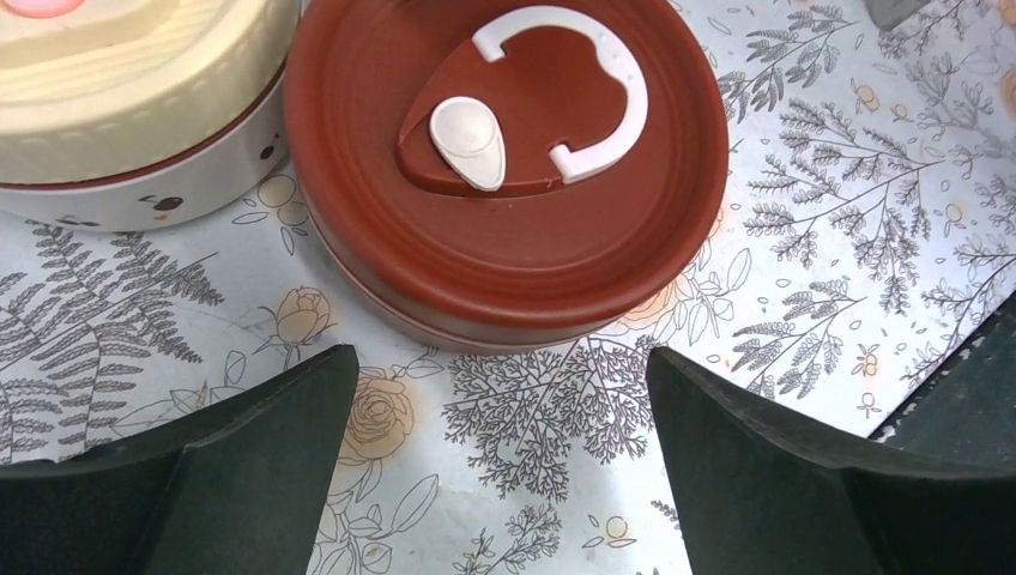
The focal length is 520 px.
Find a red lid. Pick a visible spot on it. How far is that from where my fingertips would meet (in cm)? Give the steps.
Where the fingertips would meet: at (502, 358), depth: about 14.9 cm
Red lid: at (516, 264), depth: about 11.9 cm
Ahead = object depth - fingertip depth = 11.9 - 14.9 = -3.0 cm
Right of the fingertips: about 0.4 cm
Down from the fingertips: about -2.5 cm
Straight-line distance = sqrt(ahead^2 + right^2 + down^2) = sqrt((-3.0)^2 + 0.4^2 + (-2.5)^2) = 3.9 cm
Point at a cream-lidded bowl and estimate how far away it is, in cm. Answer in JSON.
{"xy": [143, 137], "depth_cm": 11.4}
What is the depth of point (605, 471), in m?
0.176
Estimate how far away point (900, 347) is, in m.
0.216
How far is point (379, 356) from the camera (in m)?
0.168
